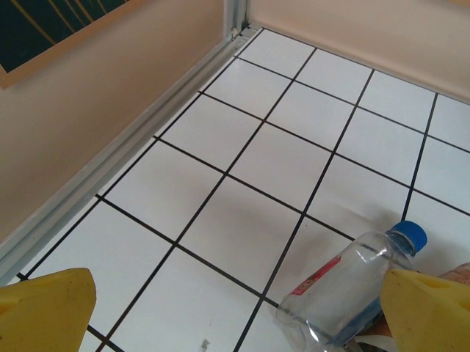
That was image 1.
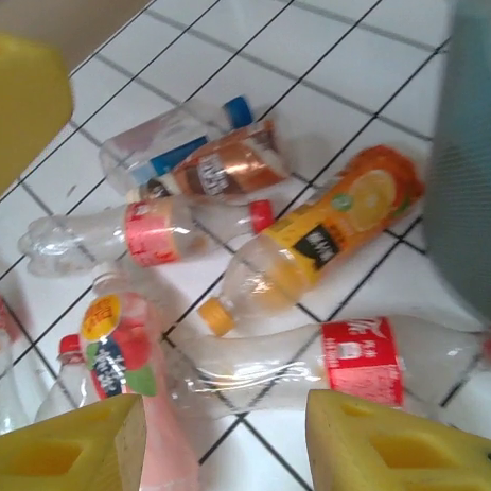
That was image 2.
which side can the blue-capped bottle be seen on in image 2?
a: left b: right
a
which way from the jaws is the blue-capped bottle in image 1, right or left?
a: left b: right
b
